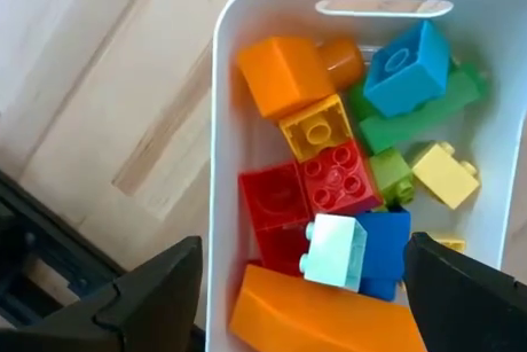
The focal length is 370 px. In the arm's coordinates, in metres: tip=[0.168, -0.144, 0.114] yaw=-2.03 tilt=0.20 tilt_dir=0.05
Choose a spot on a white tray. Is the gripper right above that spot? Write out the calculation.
White tray: at (220, 147)
Spot straight below the gripper: (301, 193)
Gap right in the picture ~ -0.035 m
Gap up in the picture ~ 0.025 m
Picture right, in the arm's axes = (cos(yaw), sin(yaw)) = (cos(-2.03), sin(-2.03)) = (-0.443, -0.896)
Picture up, in the arm's axes = (-sin(yaw), cos(yaw)) = (0.896, -0.443)
Move = gap right * picture right + gap up * picture up = -0.035 * (-0.443, -0.896) + 0.025 * (0.896, -0.443) = (0.038, 0.020) m
Target = tip + move = (0.168, -0.144) + (0.038, 0.020) = (0.206, -0.124) m
Distance to move = sqrt(0.038**2 + 0.020**2) = 0.043 m
Lined up (within 0.02 m)? 0.043 >= 0.02, so no
